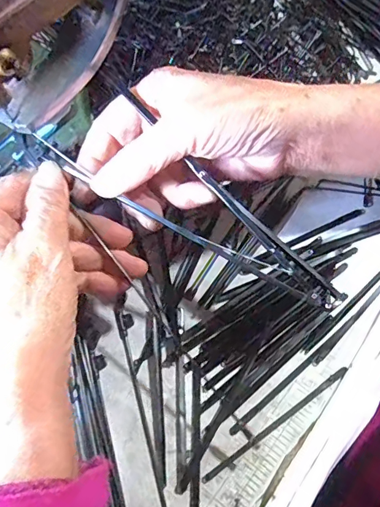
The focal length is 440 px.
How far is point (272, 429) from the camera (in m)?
0.250
